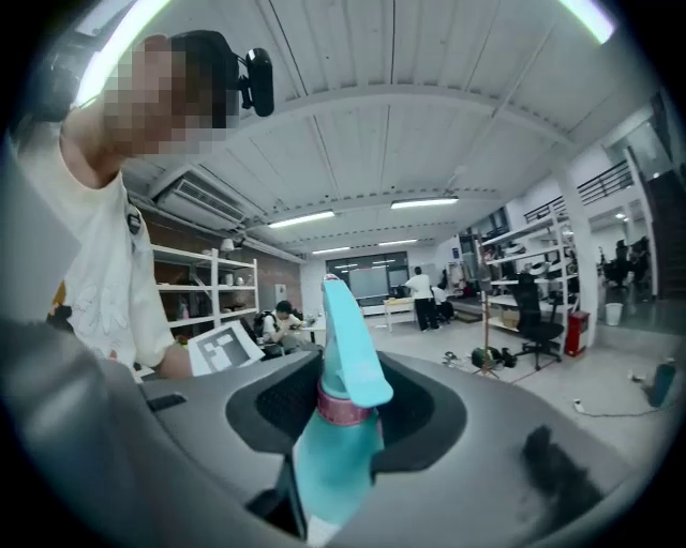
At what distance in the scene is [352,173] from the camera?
93.89 inches

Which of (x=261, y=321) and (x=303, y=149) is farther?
(x=261, y=321)

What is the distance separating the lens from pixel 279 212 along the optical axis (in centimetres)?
334.7

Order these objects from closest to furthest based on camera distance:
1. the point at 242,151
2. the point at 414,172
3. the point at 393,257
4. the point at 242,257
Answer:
1. the point at 242,151
2. the point at 414,172
3. the point at 242,257
4. the point at 393,257

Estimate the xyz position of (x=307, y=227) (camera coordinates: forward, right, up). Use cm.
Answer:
(432.8, -110.0, 132.8)

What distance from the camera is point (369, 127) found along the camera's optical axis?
1.502 meters

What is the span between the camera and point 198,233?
2460 mm

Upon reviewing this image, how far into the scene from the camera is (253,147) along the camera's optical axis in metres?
1.537

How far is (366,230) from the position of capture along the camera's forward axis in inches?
201.73

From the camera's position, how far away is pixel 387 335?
4059mm

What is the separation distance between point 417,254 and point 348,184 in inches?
151.90

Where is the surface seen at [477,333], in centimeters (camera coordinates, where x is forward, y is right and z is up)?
(290.3, 289.0, -129.0)

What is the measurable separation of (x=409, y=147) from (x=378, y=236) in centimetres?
351.9

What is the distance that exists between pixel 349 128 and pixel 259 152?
1171 mm

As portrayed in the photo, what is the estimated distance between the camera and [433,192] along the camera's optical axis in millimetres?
2955

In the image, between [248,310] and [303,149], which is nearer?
[303,149]

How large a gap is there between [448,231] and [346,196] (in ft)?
12.964
